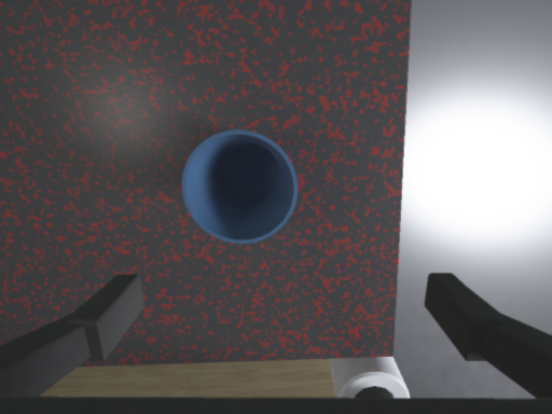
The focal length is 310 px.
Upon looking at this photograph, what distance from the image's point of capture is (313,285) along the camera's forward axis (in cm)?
36.9

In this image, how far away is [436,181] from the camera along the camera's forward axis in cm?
93.9

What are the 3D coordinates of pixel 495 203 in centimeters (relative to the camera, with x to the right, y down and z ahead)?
(67.0, -1.2, 95.3)

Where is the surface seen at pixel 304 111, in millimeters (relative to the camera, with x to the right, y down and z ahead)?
(29, -97, 316)

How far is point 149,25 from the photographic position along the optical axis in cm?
29.8

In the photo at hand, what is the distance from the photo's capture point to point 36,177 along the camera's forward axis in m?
0.341

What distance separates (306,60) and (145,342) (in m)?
0.381

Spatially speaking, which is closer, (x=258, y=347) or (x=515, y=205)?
(x=258, y=347)

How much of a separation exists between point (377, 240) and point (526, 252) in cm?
94.5

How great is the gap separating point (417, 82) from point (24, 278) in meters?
0.954

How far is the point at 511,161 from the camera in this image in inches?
36.15

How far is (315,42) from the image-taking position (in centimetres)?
29.9

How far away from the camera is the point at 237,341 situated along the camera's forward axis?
39.3 cm

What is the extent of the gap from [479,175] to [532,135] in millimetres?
174

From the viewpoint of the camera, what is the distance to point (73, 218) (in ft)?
1.157

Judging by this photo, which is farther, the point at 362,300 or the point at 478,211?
the point at 478,211

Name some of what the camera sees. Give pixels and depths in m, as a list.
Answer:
- cup (239, 187): 0.335 m

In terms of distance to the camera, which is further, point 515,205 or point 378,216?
point 515,205
